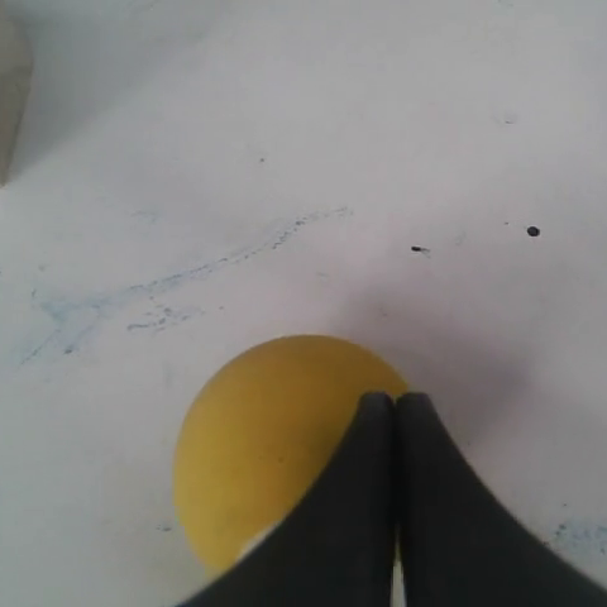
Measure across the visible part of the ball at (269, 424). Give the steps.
Physical span ≈ 5.0 cm
Endpoints: (180, 518), (349, 342)
Apparent span = √((349 - 180)² + (518 - 342)²) = 244 px
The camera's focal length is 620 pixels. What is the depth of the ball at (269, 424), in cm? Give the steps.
Distance from the camera = focal length · physical span / apparent span = 620 · 5.0 / 244 = 12.7 cm
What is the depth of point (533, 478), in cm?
16.8
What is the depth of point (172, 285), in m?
0.19
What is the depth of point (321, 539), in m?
0.07
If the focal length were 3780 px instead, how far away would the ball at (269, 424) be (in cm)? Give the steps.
Distance from the camera = focal length · physical span / apparent span = 3780 · 5.0 / 244 = 77.5 cm
